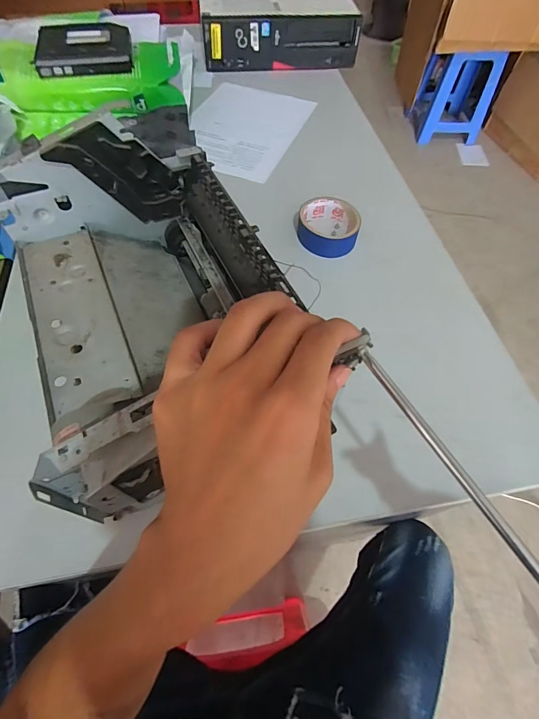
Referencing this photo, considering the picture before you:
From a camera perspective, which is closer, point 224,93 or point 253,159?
point 253,159

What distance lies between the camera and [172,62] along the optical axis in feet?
1.86

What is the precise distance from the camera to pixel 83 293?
351 mm

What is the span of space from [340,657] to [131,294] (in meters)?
0.50

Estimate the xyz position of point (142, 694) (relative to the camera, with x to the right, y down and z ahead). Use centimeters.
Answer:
(-7.7, 20.4, 21.9)

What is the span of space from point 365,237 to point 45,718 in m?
0.56

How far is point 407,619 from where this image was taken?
0.48 m

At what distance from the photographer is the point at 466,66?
2.02 metres

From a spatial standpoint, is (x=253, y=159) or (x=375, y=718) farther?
(x=253, y=159)

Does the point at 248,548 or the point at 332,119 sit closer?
the point at 248,548

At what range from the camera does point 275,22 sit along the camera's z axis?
758 mm

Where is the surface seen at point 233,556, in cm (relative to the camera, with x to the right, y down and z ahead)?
(-1.5, 8.3, 15.2)

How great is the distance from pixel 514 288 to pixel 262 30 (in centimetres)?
135.9

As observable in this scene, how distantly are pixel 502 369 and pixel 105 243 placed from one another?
1.561 ft

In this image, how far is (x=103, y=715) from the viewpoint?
0.21 m

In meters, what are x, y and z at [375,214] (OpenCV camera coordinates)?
(0.159, -0.217, 0.537)

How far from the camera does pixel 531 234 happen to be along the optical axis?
5.641 ft

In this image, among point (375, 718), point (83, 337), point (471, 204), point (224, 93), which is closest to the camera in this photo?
point (83, 337)

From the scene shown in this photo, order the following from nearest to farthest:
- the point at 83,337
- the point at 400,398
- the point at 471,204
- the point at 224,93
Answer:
the point at 400,398 → the point at 83,337 → the point at 224,93 → the point at 471,204

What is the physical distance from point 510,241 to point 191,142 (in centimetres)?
182.9

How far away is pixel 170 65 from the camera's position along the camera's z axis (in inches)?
22.26

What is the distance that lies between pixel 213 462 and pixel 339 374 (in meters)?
0.08

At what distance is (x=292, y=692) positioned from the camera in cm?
42.3
